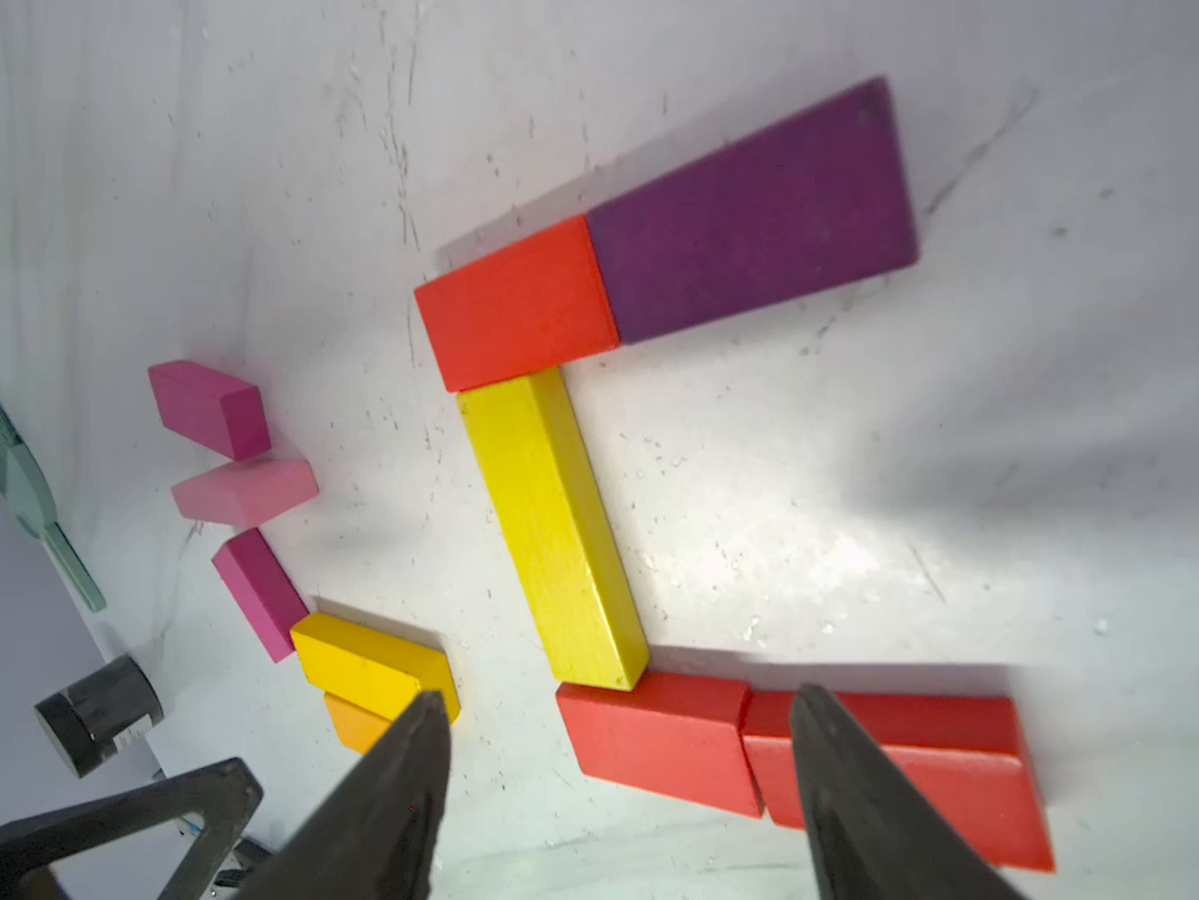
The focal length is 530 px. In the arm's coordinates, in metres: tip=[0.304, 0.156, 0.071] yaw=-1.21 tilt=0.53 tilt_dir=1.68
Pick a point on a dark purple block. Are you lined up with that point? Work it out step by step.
Dark purple block: at (749, 221)
Where the gripper would land: (725, 555)
Gap right in the image ~ 0.005 m
Gap up in the image ~ 0.077 m
Image right, in the arm's axes = (cos(yaw), sin(yaw)) = (cos(-1.21), sin(-1.21)) = (0.353, -0.936)
Image up, in the arm's axes = (-sin(yaw), cos(yaw)) = (0.936, 0.353)
Move = gap right * image right + gap up * image up = 0.005 * (0.353, -0.936) + 0.077 * (0.936, 0.353) = (0.074, 0.023) m
New position = tip + move = (0.304, 0.156) + (0.074, 0.023) = (0.378, 0.179) m
Distance to move = sqrt(0.074**2 + 0.023**2) = 0.077 m
Lined up (within 0.02 m)? 0.077 >= 0.02, so no
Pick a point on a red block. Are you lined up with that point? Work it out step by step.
Red block: at (516, 301)
Where the gripper would land: (725, 555)
Gap right in the image ~ -0.051 m
Gap up in the image ~ 0.060 m
Image right, in the arm's axes = (cos(yaw), sin(yaw)) = (cos(-1.21), sin(-1.21)) = (0.353, -0.936)
Image up, in the arm's axes = (-sin(yaw), cos(yaw)) = (0.936, 0.353)
Move = gap right * image right + gap up * image up = -0.051 * (0.353, -0.936) + 0.060 * (0.936, 0.353) = (0.038, 0.069) m
New position = tip + move = (0.304, 0.156) + (0.038, 0.069) = (0.342, 0.225) m
Distance to move = sqrt(0.038**2 + 0.069**2) = 0.079 m
Lined up (within 0.02 m)? 0.079 >= 0.02, so no
